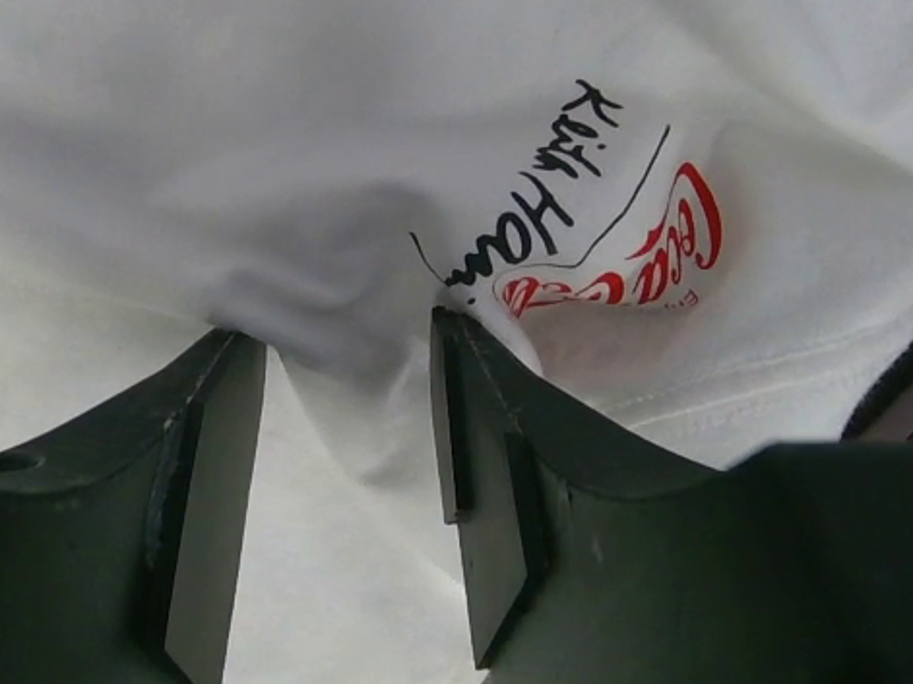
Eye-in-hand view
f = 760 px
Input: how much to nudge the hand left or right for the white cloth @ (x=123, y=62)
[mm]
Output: left by 37 millimetres
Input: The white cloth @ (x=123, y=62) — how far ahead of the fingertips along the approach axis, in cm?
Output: 2.1 centimetres
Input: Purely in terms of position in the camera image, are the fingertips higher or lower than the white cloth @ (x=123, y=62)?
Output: lower
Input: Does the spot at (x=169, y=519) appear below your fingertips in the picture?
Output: yes
